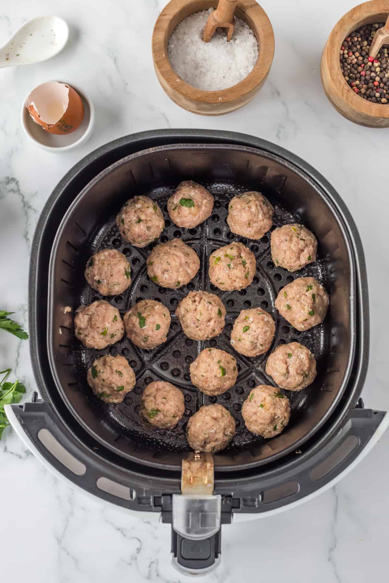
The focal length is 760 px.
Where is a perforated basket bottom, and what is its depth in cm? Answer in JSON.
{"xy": [185, 347], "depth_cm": 56.7}
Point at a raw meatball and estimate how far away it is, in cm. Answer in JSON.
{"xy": [266, 411], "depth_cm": 53.6}
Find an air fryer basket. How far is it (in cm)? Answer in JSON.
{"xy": [180, 349], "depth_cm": 56.7}
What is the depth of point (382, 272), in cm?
59.1
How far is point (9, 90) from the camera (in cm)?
60.2
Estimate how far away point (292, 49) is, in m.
0.60
